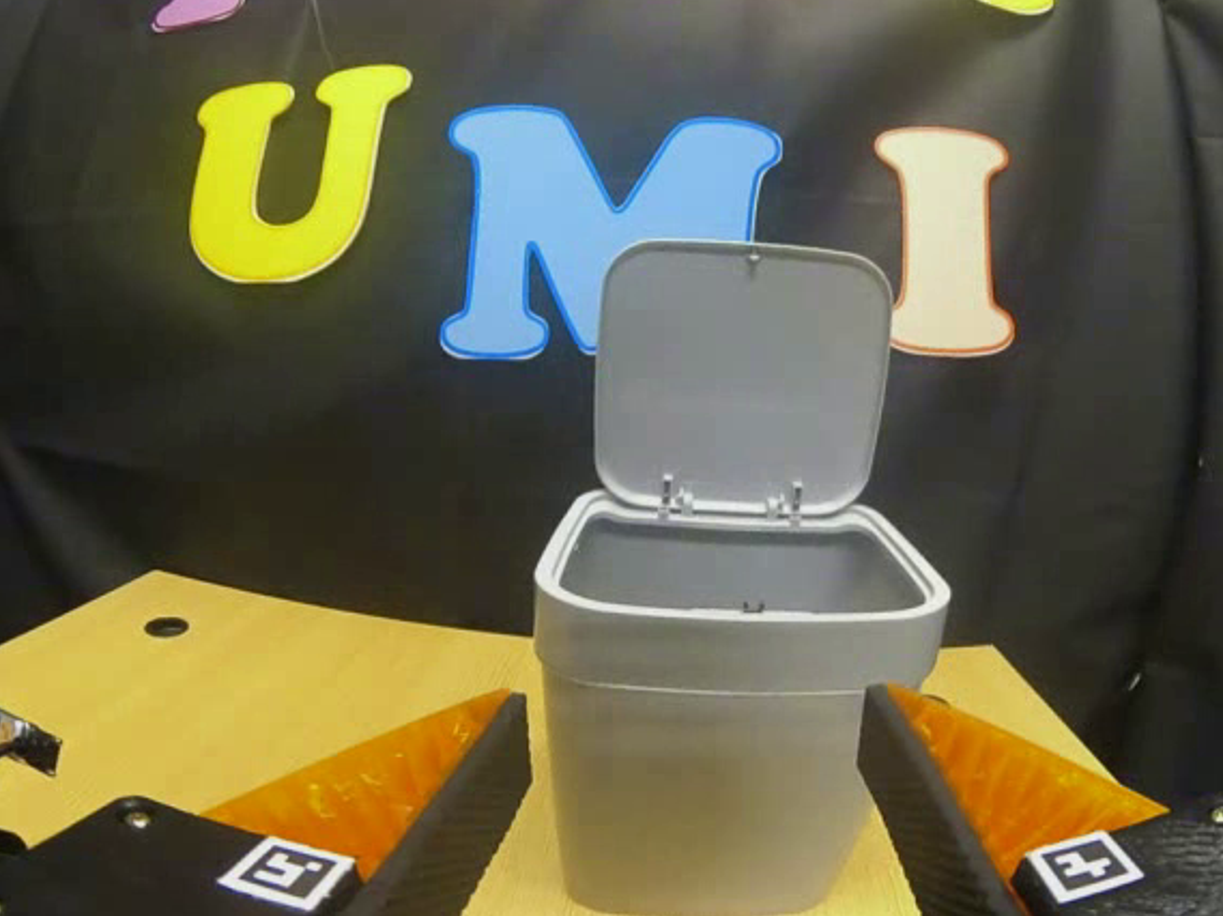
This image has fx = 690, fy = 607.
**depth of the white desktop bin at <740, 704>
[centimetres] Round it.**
~29 cm

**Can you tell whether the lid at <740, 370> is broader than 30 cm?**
no

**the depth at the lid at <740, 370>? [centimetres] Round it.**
~45 cm

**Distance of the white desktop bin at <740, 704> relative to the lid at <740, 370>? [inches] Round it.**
~10 in

